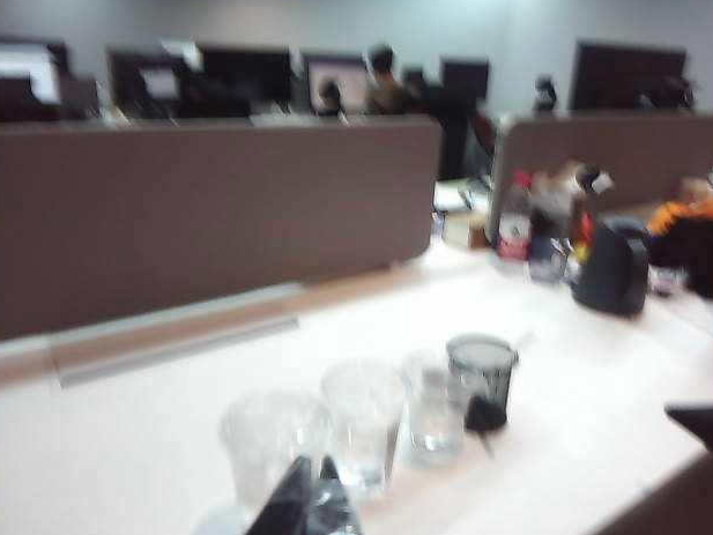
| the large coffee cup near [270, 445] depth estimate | 42.0 cm. |
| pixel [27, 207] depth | 75.8 cm. |
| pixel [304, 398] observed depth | 46.8 cm. |
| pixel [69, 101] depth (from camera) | 381.4 cm. |
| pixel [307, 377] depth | 77.8 cm. |
